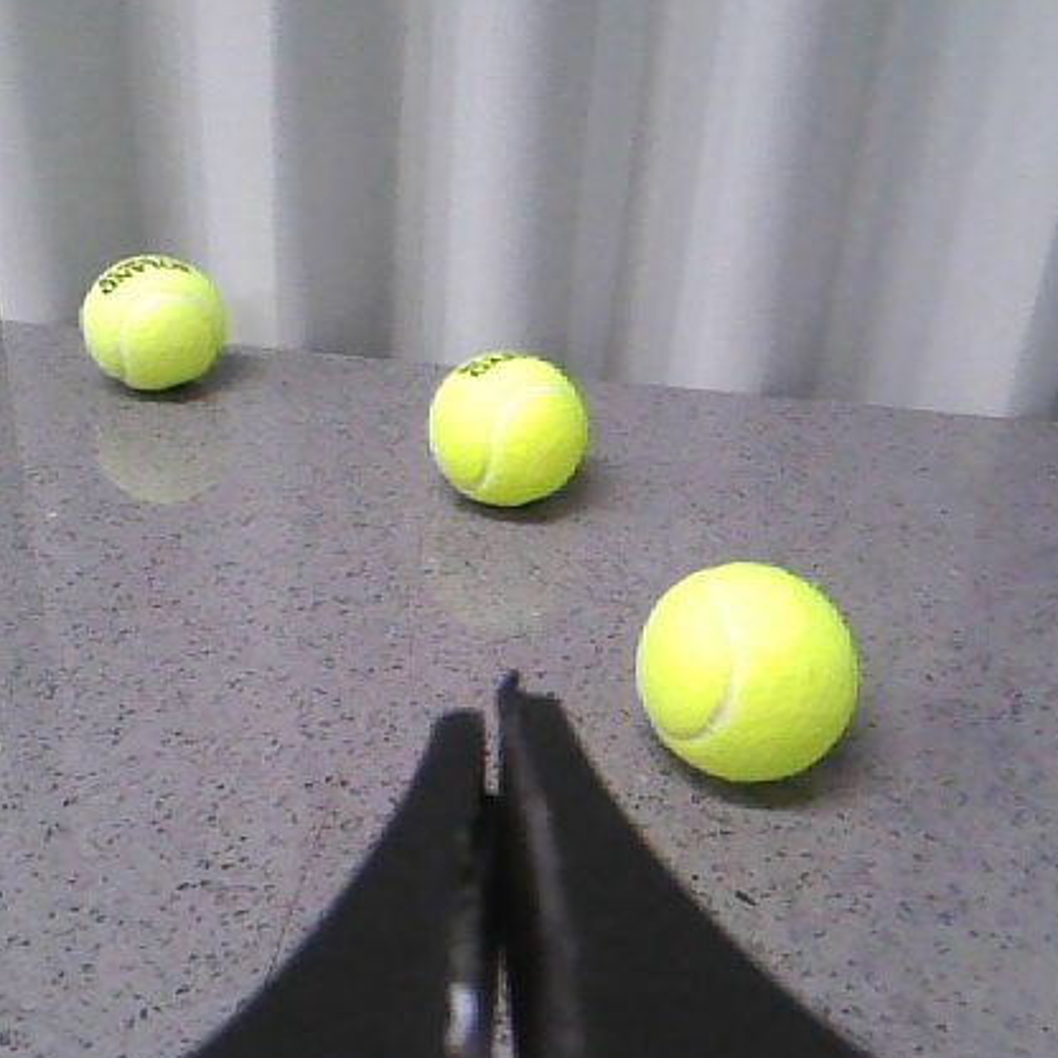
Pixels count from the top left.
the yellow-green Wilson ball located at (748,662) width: 6.5 centimeters
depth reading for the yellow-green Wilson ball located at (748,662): 36.5 centimeters
